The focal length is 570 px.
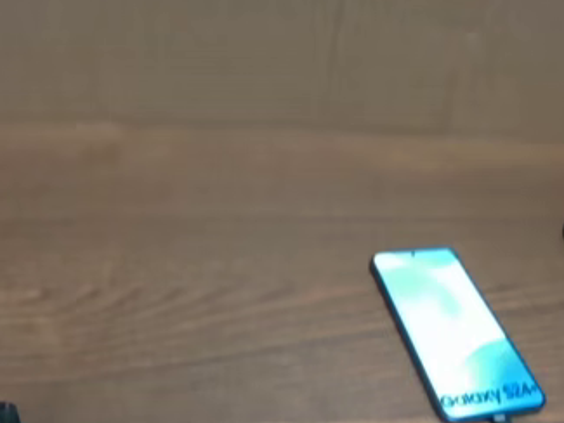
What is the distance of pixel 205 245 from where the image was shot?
46.8 centimetres

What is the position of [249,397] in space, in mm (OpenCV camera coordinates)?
(-21, 118, 352)

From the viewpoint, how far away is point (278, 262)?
45.8 centimetres

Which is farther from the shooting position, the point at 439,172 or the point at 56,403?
the point at 439,172

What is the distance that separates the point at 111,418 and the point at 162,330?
73 mm

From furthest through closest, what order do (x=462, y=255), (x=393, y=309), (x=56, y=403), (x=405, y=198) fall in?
(x=405, y=198) → (x=462, y=255) → (x=393, y=309) → (x=56, y=403)

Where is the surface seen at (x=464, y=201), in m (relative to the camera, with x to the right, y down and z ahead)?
(0.181, -0.009, 0.554)

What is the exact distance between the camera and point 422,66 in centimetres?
61.7

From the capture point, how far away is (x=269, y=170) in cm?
57.0

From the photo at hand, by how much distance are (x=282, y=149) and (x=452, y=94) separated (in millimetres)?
207

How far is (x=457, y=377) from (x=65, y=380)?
25.3 cm

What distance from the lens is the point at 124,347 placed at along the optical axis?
376 mm

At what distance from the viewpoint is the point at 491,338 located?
39.8 centimetres

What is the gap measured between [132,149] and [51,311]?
224mm

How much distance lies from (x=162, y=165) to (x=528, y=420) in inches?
15.27

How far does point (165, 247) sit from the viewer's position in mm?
462

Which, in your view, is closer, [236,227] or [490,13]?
[236,227]

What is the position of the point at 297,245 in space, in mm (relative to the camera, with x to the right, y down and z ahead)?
(14, 29, 479)

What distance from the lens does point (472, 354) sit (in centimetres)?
38.5

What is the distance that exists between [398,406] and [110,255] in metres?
0.246

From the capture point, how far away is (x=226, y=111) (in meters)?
0.624

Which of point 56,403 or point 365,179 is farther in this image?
point 365,179

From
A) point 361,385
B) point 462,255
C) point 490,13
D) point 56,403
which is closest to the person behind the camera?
point 56,403
